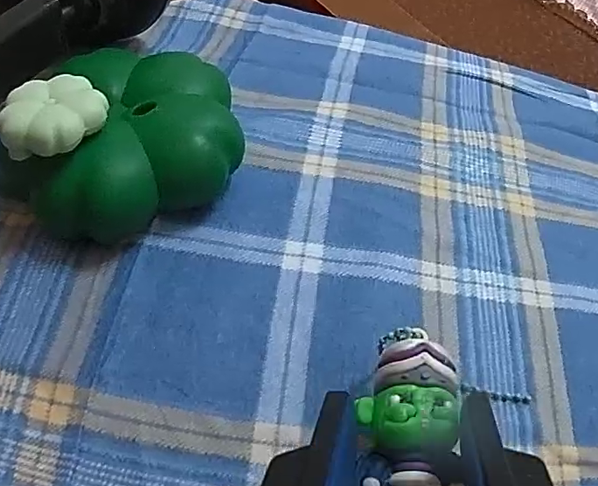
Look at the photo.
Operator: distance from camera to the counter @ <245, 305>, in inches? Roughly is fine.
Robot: That's 7 inches.
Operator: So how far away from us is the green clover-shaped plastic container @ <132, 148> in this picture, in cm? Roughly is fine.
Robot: It's 17 centimeters away.
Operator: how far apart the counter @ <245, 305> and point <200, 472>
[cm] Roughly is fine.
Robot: The distance is about 5 centimeters.
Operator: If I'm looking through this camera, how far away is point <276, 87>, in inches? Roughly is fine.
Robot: I'd say 9 inches.
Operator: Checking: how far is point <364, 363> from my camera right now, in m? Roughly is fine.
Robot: It's about 0.16 meters away.
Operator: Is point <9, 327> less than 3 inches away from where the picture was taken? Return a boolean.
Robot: False
